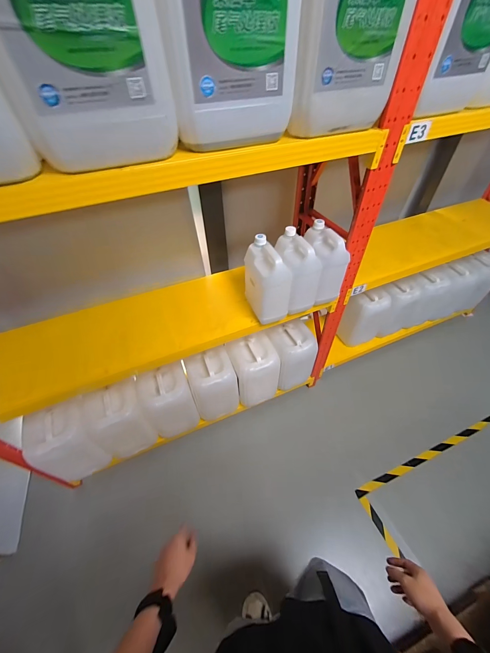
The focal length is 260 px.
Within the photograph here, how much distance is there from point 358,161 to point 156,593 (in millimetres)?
1218

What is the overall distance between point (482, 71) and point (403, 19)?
37.2 cm

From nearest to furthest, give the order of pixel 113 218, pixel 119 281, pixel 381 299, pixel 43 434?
pixel 43 434 < pixel 113 218 < pixel 119 281 < pixel 381 299

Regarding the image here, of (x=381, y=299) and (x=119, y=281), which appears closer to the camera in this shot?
(x=119, y=281)

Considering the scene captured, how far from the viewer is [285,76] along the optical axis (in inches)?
22.05

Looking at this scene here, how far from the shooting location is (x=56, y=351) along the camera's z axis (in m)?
0.933

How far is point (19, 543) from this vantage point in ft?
4.230

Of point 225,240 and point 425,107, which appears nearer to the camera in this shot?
point 425,107

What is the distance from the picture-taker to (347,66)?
1.924 feet

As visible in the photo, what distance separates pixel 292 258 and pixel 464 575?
1581mm

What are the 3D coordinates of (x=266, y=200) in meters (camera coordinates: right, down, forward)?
(0.108, -0.619, 1.292)

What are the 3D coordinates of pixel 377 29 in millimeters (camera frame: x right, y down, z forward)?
(284, -636, 562)

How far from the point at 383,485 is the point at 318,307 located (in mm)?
1021

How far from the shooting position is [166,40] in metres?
0.460

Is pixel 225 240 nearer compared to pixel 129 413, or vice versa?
pixel 129 413

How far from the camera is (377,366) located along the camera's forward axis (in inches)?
87.73

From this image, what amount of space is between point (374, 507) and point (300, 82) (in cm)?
170.3

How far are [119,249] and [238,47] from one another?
103.3 cm

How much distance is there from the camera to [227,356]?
4.303 feet

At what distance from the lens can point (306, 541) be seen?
130.4 cm

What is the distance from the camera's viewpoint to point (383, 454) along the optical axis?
2.087 metres

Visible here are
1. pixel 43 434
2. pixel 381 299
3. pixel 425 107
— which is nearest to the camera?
pixel 425 107

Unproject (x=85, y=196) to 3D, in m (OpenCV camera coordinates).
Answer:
(-0.671, -0.547, 1.103)
